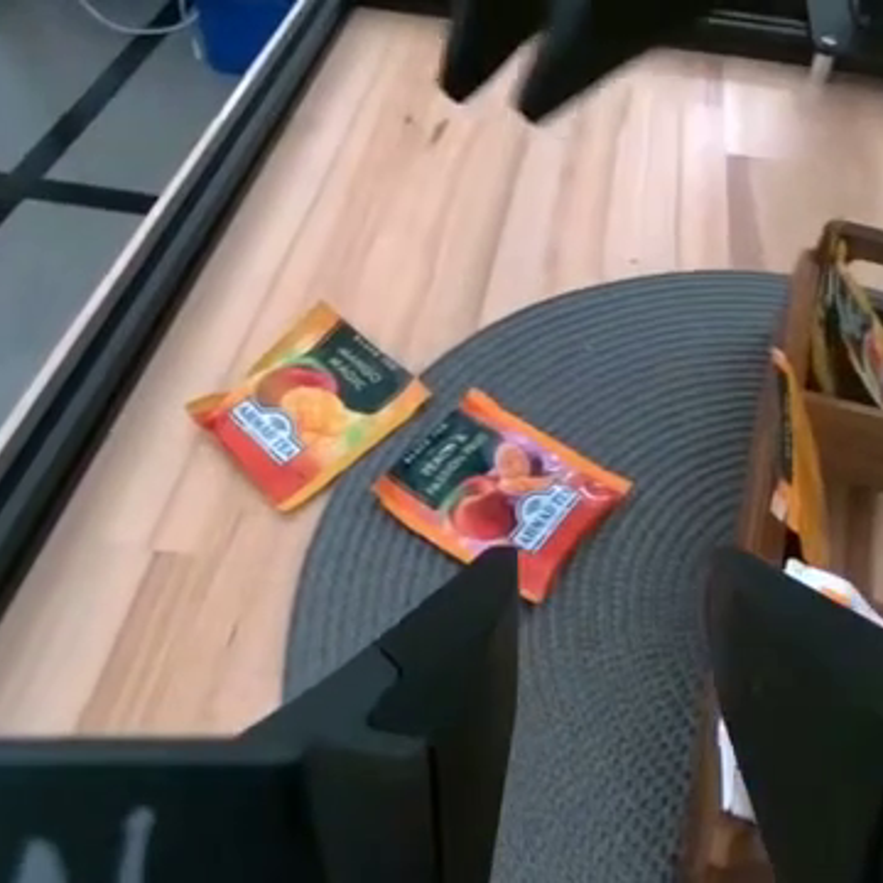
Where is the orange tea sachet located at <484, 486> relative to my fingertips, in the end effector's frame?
left by 33 mm / down by 59 mm / forward by 177 mm
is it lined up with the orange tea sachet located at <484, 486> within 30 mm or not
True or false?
false
